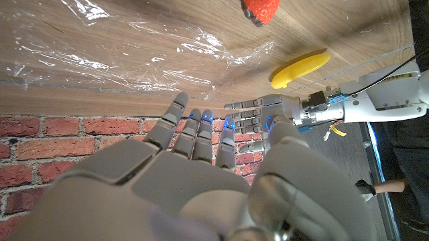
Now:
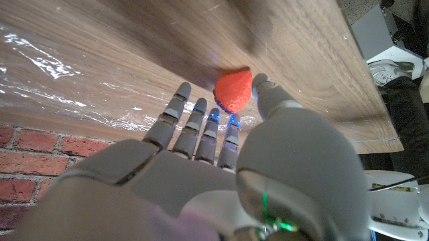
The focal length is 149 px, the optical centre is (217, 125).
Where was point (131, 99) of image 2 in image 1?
[152, 46]
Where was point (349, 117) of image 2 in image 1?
[369, 22]
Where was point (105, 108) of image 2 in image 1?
[125, 66]
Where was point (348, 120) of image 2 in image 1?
[367, 27]
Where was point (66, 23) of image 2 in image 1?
out of view
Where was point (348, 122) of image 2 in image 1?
[367, 30]
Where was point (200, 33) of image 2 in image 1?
out of view
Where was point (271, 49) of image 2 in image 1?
out of view
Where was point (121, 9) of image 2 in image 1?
out of view
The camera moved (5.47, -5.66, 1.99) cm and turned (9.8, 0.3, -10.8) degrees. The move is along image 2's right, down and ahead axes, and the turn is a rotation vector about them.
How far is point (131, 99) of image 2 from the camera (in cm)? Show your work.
Match in image 1: (152, 46)
Lens distortion: small, but non-square pixels can throw off triangulation
Estimated depth: about 25.0 cm
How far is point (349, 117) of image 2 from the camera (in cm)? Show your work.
Match in image 1: (369, 22)
Lens distortion: small, but non-square pixels can throw off triangulation
Estimated depth: about 27.3 cm
